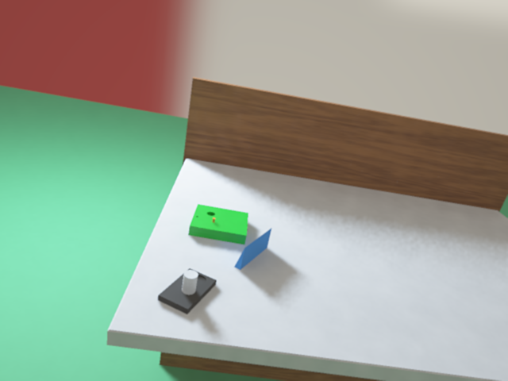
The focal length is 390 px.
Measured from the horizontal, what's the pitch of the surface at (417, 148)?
90 deg
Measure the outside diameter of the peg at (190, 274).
0.02m
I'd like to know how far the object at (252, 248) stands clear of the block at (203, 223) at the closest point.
0.03m
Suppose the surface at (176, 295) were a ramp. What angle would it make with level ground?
0 deg
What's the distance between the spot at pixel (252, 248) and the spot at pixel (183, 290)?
0.17m
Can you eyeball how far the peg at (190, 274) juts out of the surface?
0.03m
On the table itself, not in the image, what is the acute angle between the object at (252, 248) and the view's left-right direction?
60 deg
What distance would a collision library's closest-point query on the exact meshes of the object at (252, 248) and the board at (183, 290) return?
0.07m
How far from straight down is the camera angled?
67 deg
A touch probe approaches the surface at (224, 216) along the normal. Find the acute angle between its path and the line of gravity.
0 deg
